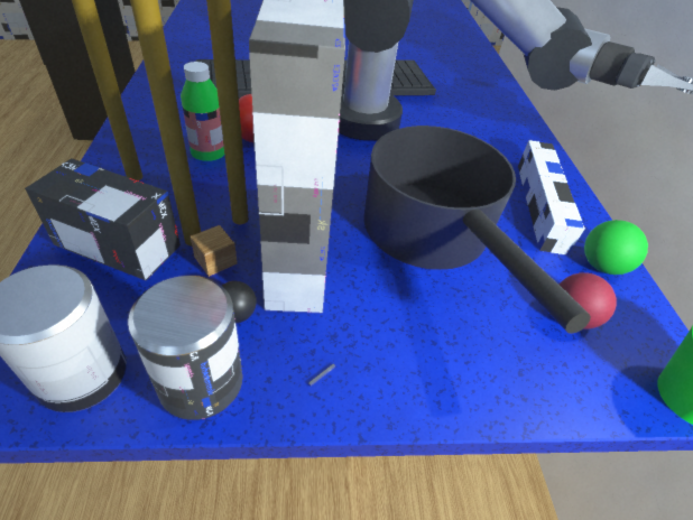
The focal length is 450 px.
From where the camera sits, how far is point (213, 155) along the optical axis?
25.62 inches

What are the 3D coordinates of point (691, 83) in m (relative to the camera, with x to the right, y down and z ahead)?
(0.485, -0.248, 0.638)

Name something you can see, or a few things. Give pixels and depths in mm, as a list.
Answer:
- can [56,337]: 319 mm
- ball [616,247]: 522 mm
- cube [213,250]: 484 mm
- bottle [202,113]: 602 mm

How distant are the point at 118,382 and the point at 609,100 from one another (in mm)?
1093

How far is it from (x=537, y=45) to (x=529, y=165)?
19.6 cm

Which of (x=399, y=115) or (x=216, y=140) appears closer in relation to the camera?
(x=216, y=140)

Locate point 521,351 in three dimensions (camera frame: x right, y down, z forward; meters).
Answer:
(0.183, 0.095, 0.472)

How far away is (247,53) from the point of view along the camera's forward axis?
921 millimetres

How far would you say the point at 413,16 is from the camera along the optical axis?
3.847 ft

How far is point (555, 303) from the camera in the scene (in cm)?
36.5

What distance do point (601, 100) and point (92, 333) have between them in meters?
1.116

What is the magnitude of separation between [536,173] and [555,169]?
0.027m

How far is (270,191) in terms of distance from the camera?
1.205 ft

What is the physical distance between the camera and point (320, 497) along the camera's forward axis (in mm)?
1142

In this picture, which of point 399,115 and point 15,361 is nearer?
point 15,361

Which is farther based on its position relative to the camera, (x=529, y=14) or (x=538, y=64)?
(x=538, y=64)

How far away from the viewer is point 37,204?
46.9 cm

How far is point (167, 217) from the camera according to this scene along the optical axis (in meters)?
0.491
